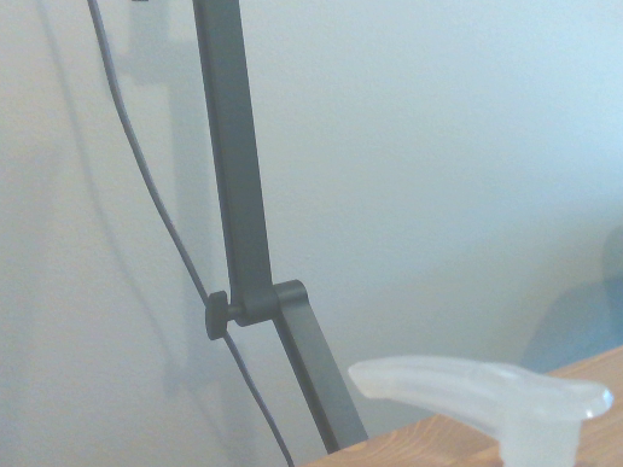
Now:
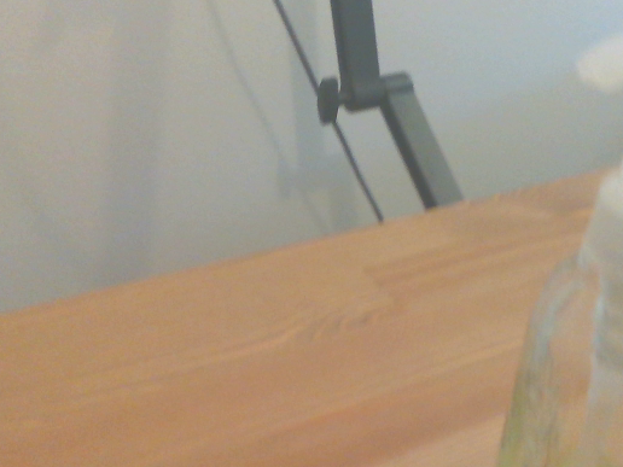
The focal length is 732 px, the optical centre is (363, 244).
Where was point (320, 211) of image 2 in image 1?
[210, 408]
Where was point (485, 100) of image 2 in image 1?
[387, 288]
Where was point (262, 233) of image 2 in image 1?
[143, 436]
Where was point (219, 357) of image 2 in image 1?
out of view
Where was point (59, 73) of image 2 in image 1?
out of view
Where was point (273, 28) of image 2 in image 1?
[163, 227]
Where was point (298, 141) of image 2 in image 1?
[188, 338]
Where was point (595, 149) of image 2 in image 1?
[497, 329]
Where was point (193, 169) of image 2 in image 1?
[66, 373]
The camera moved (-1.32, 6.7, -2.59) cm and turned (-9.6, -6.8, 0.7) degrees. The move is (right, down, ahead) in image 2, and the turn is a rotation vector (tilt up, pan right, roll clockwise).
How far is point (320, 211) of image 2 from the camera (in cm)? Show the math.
Same point in image 1: (210, 408)
Lens distortion: small
Corrected for the turn = (210, 408) rotated by (9.6, 6.8, -0.7) degrees = (303, 282)
Parallax in y = 282 - 211 = 71 px
Pixels from centre = 282 - 244 = 38 px
Depth = (focal length * move down - pixels from centre * move ahead) / parallax = (732 * 6.7 - 38 * (-2.59)) / 71 = (4904.4 - (-98.42)) / 71 = 5002.82 / 71 = 70.5 cm
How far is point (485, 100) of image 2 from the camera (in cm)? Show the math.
Same point in image 1: (387, 288)
Lens distortion: small
Corrected for the turn = (387, 288) rotated by (9.6, 6.8, -0.7) degrees = (475, 164)
Parallax in y = 164 - 100 = 64 px
Pixels from centre = 164 - 244 = -80 px
Depth = (focal length * move down - pixels from centre * move ahead) / parallax = (732 * 6.7 - (-80) * (-2.59)) / 64 = (4904.4 - 207.2) / 64 = 4697.2 / 64 = 73.4 cm
